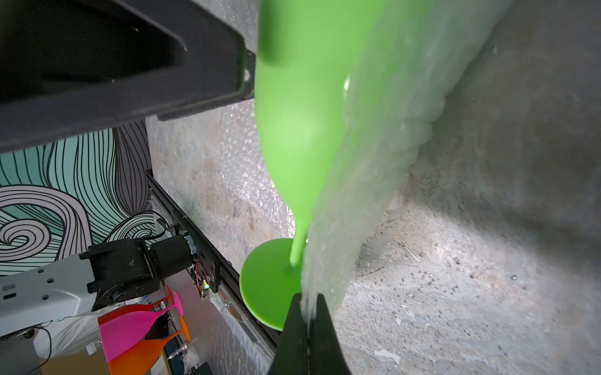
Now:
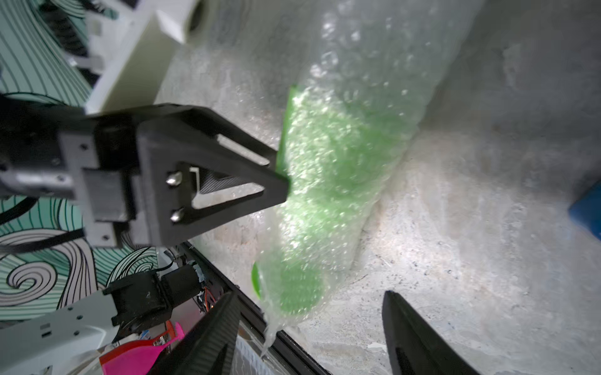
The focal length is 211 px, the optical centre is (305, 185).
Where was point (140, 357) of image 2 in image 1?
[139, 321]
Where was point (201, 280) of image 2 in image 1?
[193, 252]
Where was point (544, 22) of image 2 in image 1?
out of view
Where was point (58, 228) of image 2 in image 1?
[49, 186]
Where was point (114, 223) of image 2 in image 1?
moved
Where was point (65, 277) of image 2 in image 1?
[59, 238]
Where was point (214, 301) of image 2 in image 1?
[206, 276]
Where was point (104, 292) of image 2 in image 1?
[81, 257]
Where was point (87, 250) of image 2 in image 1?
[81, 211]
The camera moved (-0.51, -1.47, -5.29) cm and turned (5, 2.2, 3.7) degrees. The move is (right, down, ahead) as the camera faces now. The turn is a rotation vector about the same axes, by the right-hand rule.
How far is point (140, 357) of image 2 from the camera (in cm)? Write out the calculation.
Match in image 1: (139, 321)
Lens distortion: small, but non-square pixels can throw off triangulation
Depth by eye ≈ 57.0 cm
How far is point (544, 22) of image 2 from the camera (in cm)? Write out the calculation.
Match in image 1: out of view, so can't triangulate
Depth by eye ≈ 11.1 cm
